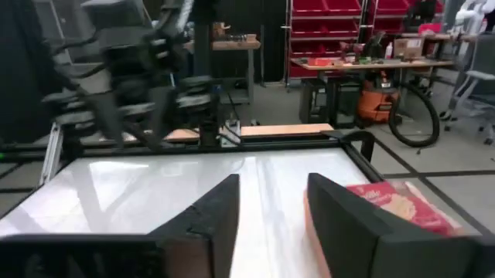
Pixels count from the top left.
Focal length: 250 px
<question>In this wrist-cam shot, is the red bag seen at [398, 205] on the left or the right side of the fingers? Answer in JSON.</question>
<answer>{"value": "right"}</answer>
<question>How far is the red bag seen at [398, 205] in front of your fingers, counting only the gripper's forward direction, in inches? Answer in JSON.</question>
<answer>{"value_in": 8.2}</answer>
